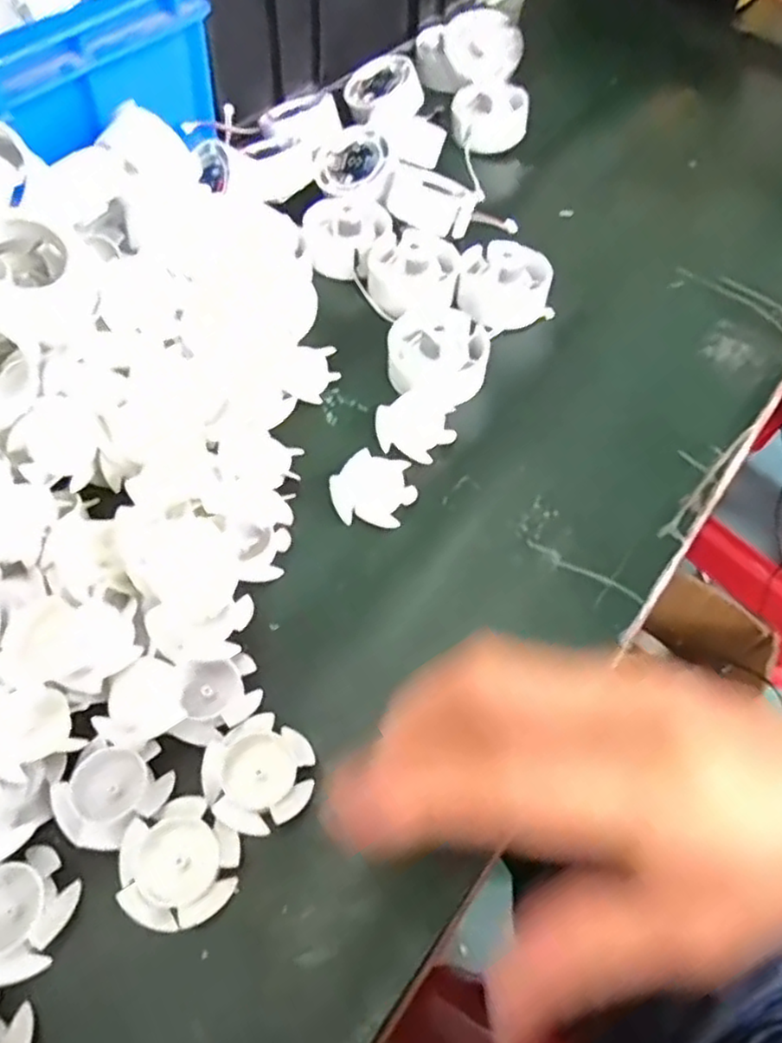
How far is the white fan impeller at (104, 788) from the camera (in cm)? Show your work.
Edges: (63, 834), (158, 745)
True size ~ 4.9 cm
Size in pixels = sqrt((158 - 63)**2 + (834 - 745)**2) = 130 px
Focal length ~ 690 px
Depth = focal length * true size / size in pixels = 690 * 4.9 / 130 = 26.0 cm
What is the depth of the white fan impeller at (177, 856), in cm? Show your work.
Edges: (178, 798), (177, 931)
True size ~ 4.7 cm
Size in pixels = sqrt((178 - 177)**2 + (931 - 798)**2) = 133 px
Depth = focal length * true size / size in pixels = 690 * 4.7 / 133 = 24.4 cm
